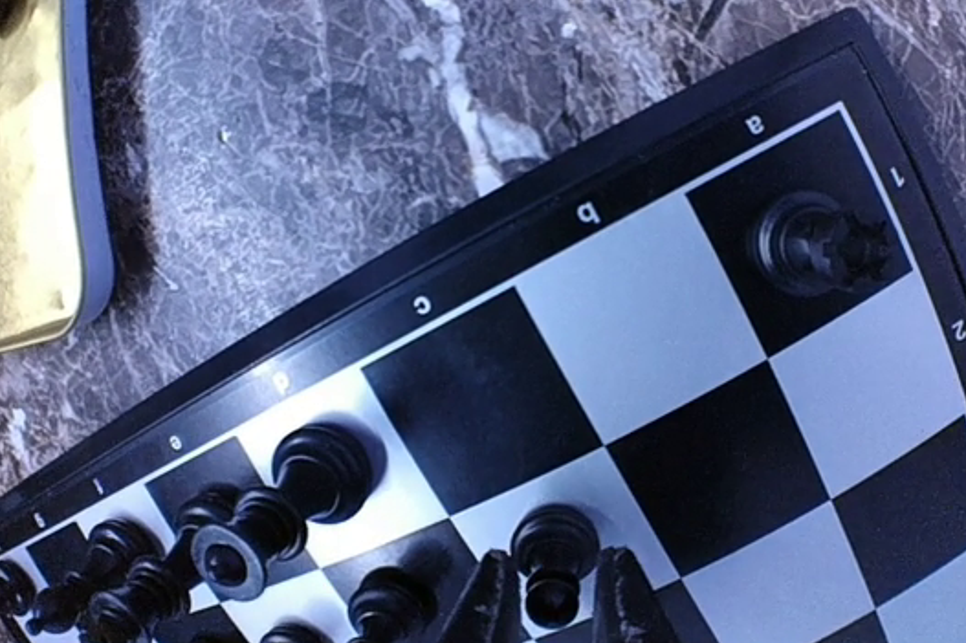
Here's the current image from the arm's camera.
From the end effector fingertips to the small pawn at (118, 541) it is 0.10m.
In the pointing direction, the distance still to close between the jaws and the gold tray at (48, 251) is 0.05m.
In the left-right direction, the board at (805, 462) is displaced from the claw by 0.04m to the right.
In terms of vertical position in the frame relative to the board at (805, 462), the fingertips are further down.
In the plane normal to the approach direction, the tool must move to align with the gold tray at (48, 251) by 0.13m to the left and 0.03m up.
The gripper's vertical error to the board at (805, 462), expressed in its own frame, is 0.01m up.
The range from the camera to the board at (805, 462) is 0.10m.
